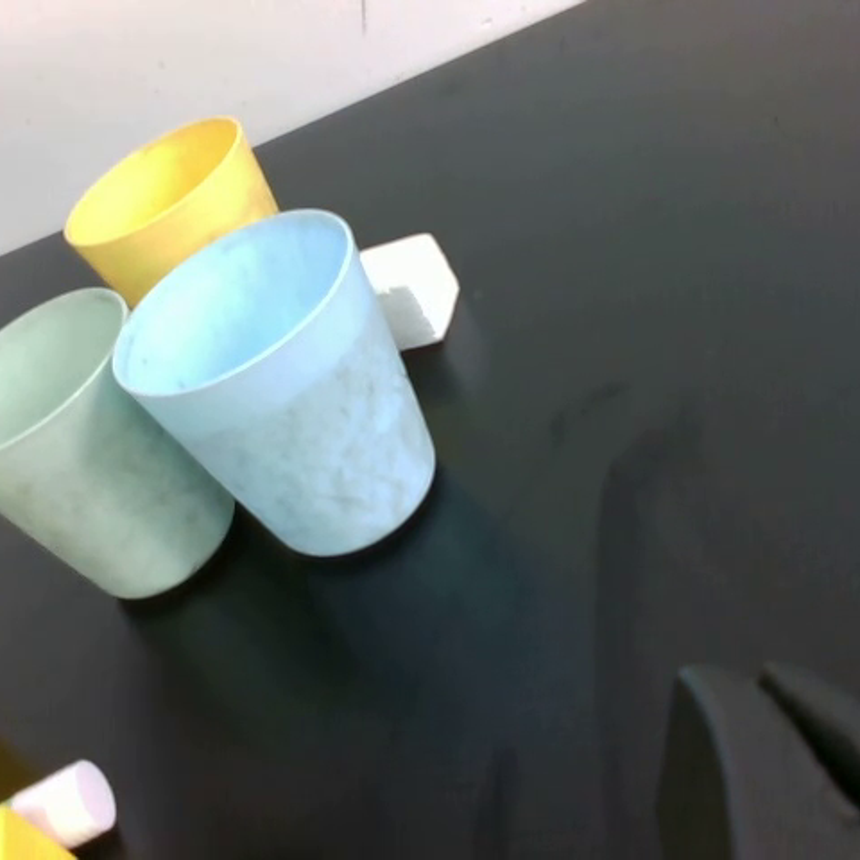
> A vertical line starts at the photo's centre and slides sideways. To reach a side edge without ever crossing the yellow cup seen at (194, 201), which way should it slide, right or left?
right
> Cutting away the image from the top down, is the light blue cup seen at (305, 412) gone before the yellow cup seen at (194, 201)?
no
